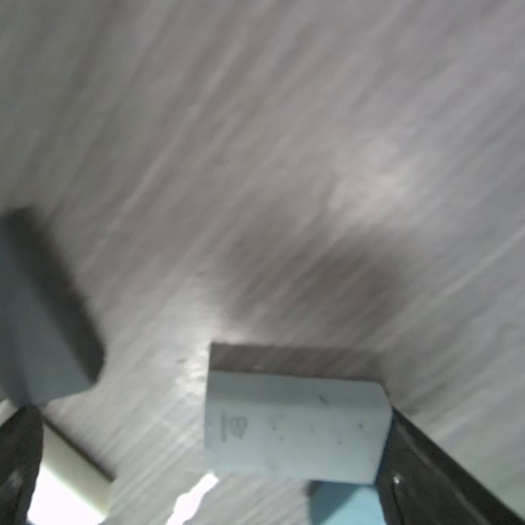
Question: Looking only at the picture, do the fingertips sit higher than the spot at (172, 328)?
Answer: nope

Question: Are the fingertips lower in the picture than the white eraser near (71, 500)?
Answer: nope

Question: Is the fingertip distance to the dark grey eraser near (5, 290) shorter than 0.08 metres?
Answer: yep

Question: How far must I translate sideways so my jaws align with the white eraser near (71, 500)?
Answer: left 42 millimetres

